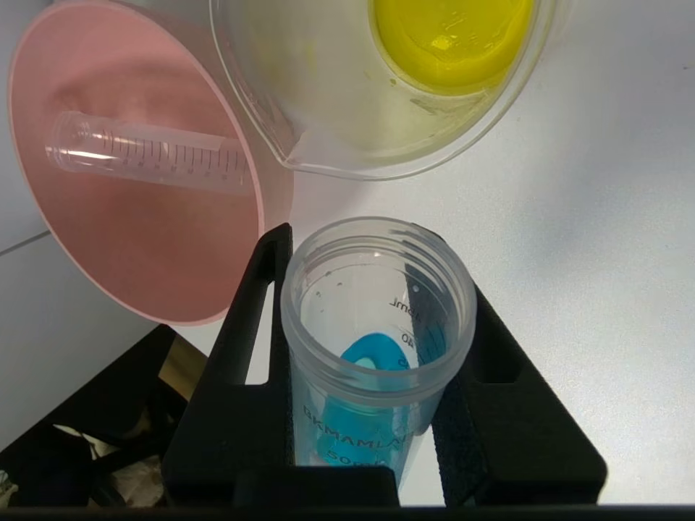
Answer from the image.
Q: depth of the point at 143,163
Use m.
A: 0.228m
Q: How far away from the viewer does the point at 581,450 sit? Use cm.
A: 7.0cm
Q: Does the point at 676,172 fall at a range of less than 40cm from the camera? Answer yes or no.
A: yes
